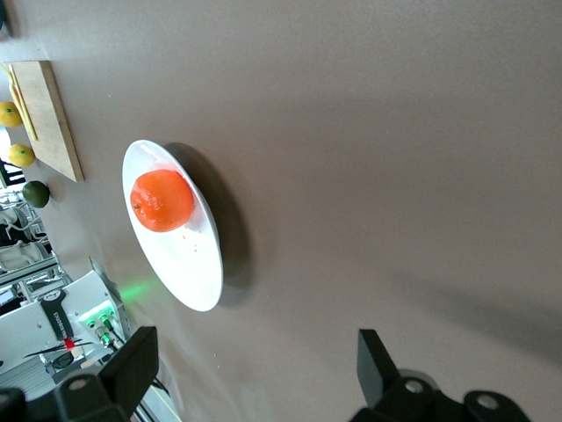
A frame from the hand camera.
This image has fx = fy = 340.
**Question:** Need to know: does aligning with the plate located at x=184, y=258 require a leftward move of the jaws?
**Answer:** Yes.

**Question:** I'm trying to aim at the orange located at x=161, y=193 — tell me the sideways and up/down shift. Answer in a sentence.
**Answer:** The lateral and vertical move bringing the gripper in line with the orange located at x=161, y=193 is 121mm to the left and 56mm up.

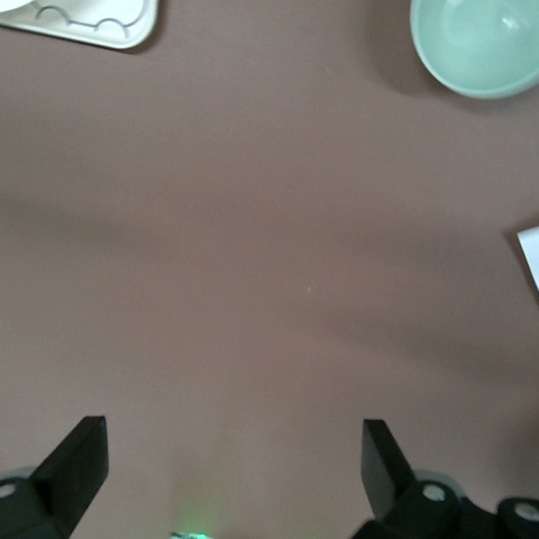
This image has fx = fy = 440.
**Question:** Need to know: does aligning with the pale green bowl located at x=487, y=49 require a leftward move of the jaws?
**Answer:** No.

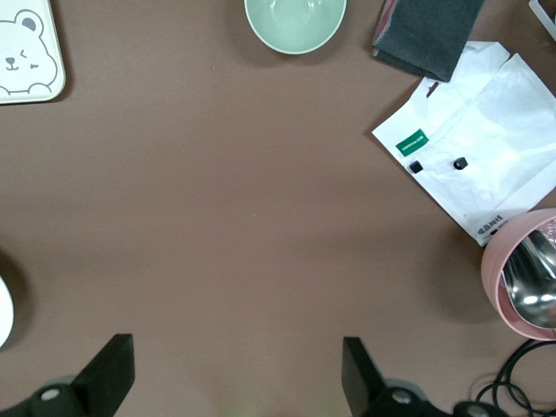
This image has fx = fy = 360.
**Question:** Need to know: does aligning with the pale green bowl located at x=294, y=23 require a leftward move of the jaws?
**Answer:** No.

